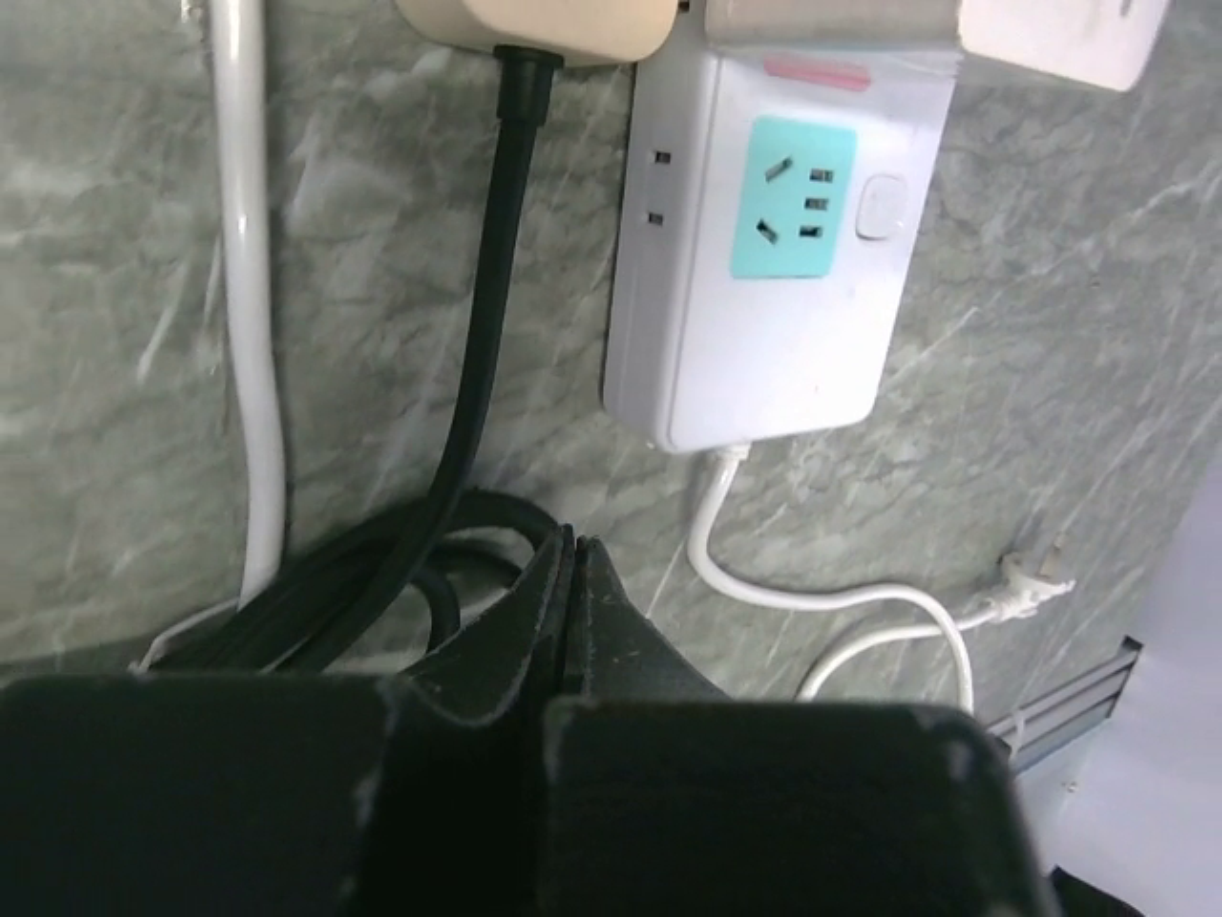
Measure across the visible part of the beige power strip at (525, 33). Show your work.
Physical size ≈ 4.6 cm
Edge pixels: (422, 33), (667, 33)
Size in pixels = 667 - 422 = 245 px
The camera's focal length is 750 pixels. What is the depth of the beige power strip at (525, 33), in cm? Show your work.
Depth = focal length × physical size / size in pixels = 750 × 4.6 / 245 = 14.1 cm
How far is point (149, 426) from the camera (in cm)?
14.5
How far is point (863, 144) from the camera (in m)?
0.174
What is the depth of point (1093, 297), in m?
0.325
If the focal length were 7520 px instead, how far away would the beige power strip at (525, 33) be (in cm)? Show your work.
Depth = focal length × physical size / size in pixels = 7520 × 4.6 / 245 = 141.2 cm
